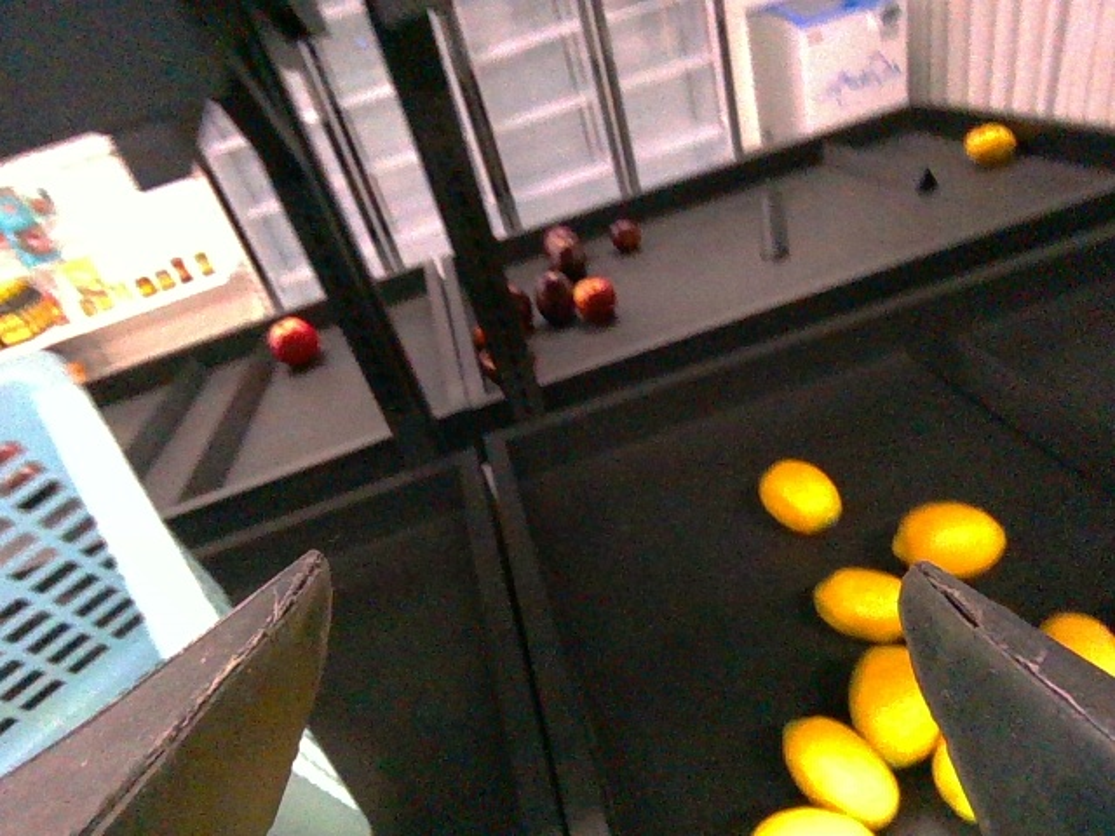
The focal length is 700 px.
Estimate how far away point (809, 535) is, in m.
0.702
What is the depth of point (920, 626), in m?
0.096
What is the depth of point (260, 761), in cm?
8.0
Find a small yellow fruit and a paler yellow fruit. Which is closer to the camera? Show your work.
Small yellow fruit: at (798, 495), depth ~ 69.5 cm
Paler yellow fruit: at (953, 535), depth ~ 59.6 cm
Comparison: 59.6 < 69.5
Closer to the camera: paler yellow fruit
